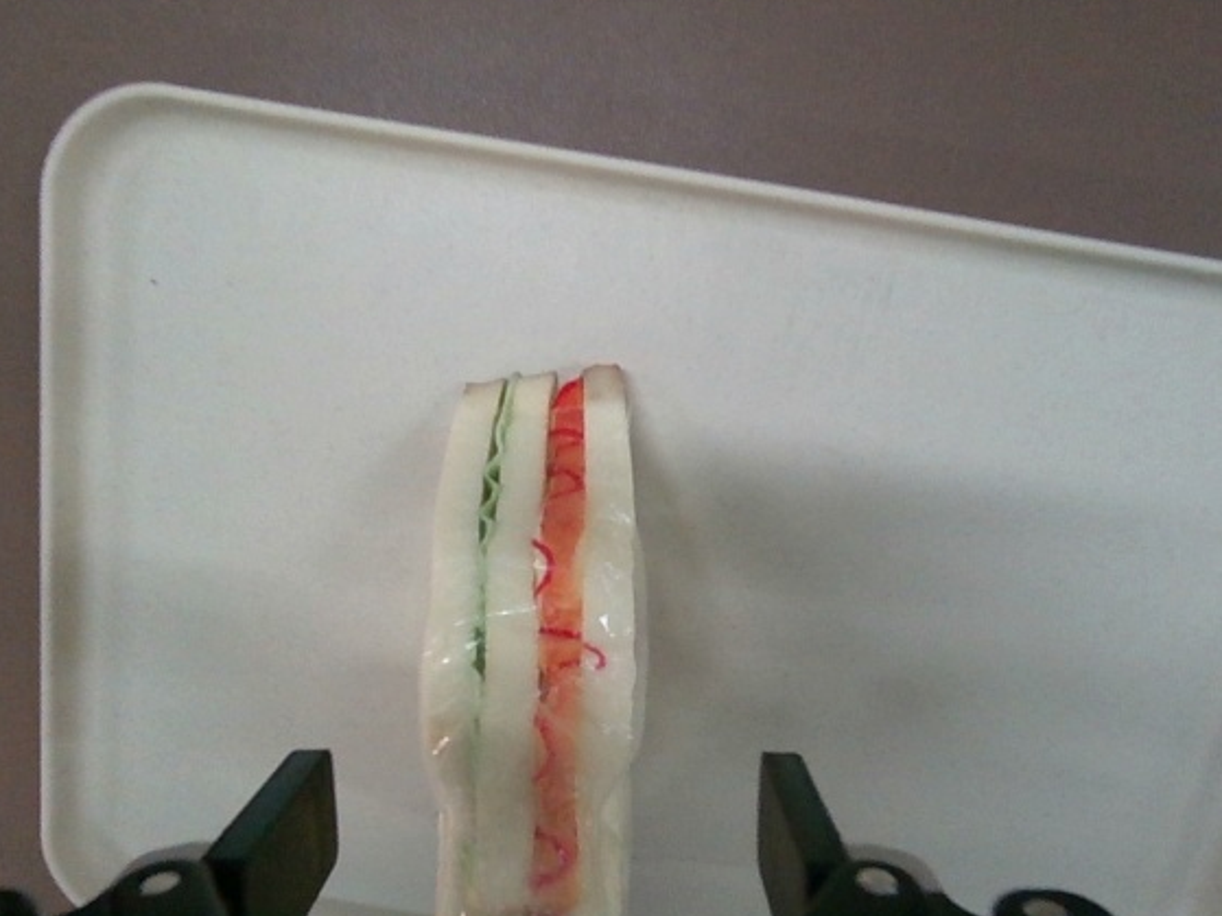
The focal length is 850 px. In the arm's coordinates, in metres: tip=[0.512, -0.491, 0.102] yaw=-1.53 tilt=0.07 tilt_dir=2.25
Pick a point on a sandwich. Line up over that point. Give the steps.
Sandwich: pixel (534, 667)
Going straight down, the gripper lands at: (565, 720)
Gap right in the image ≈ -0.007 m
Gap up in the image ≈ 0.011 m
Image right, in the arm's axes = (cos(yaw), sin(yaw)) = (cos(-1.53), sin(-1.53)) = (0.041, -0.999)
Image up, in the arm's axes = (-sin(yaw), cos(yaw)) = (0.999, 0.041)
Move = gap right × image right + gap up × image up = -0.007 × (0.041, -0.999) + 0.011 × (0.999, 0.041) = (0.011, 0.007) m
Target = tip + move = (0.512, -0.491) + (0.011, 0.007) = (0.523, -0.484) m
Length of the move = √(0.011² + 0.007²) = 0.013 m
Lined up to begin with (within 0.02 m)? 0.013 < 0.02, so yes
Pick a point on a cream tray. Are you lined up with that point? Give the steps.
Cream tray: pixel (895, 514)
Going straight down, the gripper lands at: (565, 720)
Gap right in the image ≈ 0.090 m
Gap up in the image ≈ 0.029 m
Image right, in the arm's axes = (cos(yaw), sin(yaw)) = (cos(-1.53), sin(-1.53)) = (0.041, -0.999)
Image up, in the arm's axes = (-sin(yaw), cos(yaw)) = (0.999, 0.041)
Move = gap right × image right + gap up × image up = 0.090 × (0.041, -0.999) + 0.029 × (0.999, 0.041) = (0.033, -0.089) m
Target = tip + move = (0.512, -0.491) + (0.033, -0.089) = (0.545, -0.580) m
Length of the move = √(0.033² + (-0.089)²) = 0.095 m
Lined up (within 0.02 m)? 0.095 ≥ 0.02, so no
